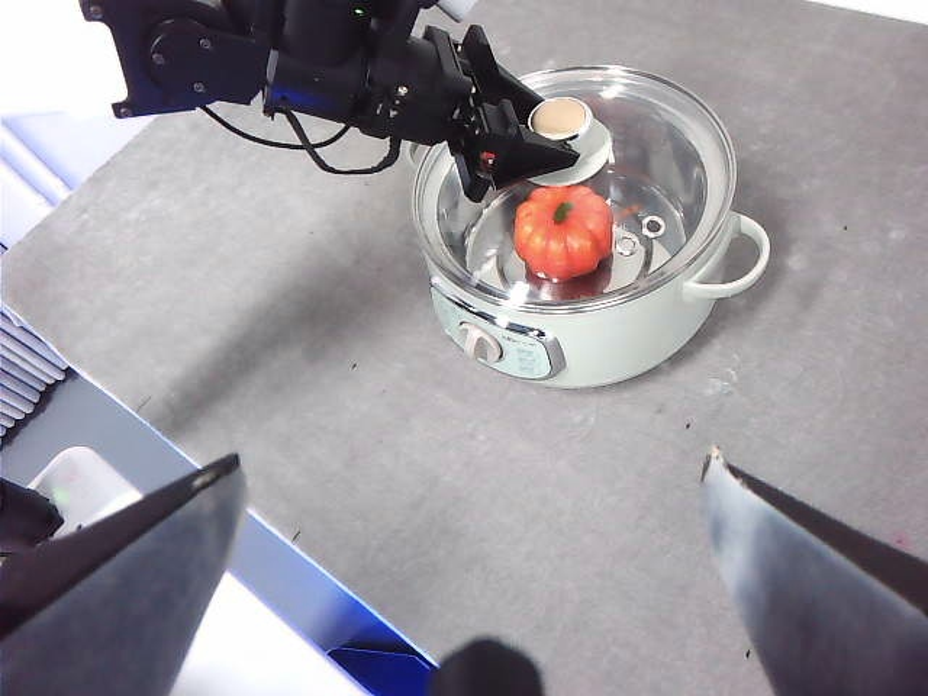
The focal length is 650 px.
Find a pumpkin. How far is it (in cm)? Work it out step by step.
Pixel: (563, 231)
Endpoints: (514, 233), (612, 233)
Span in the image = 612 − 514 = 98 px
Physical span ≈ 7.7 cm
Distance = focal length × physical span ÷ span in the image = 650 × 7.7 ÷ 98 = 51.1 cm
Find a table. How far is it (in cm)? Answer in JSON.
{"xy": [434, 437], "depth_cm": 55.5}
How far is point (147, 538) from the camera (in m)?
0.094
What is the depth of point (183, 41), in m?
0.324
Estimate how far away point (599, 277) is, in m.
0.532
